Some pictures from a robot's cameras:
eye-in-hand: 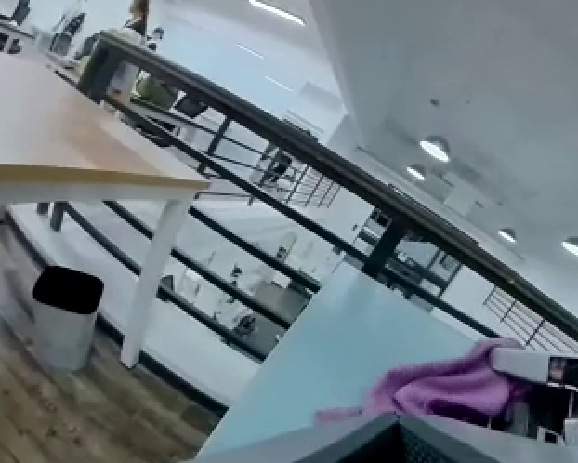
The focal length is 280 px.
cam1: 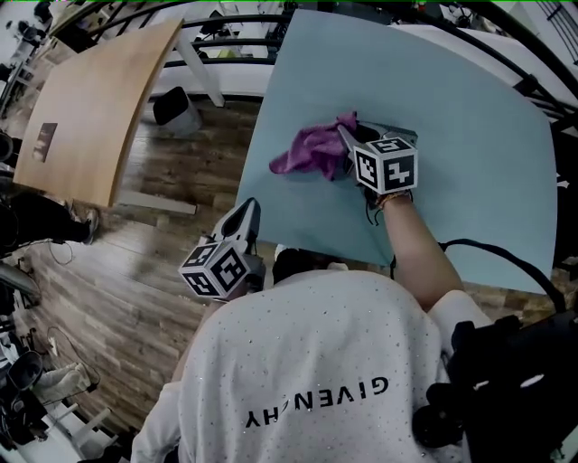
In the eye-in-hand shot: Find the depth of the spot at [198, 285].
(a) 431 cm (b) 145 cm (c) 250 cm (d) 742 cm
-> a
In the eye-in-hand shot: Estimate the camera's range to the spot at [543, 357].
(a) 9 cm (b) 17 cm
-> b
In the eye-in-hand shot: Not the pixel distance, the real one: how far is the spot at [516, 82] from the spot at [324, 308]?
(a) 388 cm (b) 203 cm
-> a
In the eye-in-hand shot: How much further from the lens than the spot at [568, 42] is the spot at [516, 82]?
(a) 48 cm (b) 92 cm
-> b
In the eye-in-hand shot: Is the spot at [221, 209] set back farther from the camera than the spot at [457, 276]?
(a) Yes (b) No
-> b
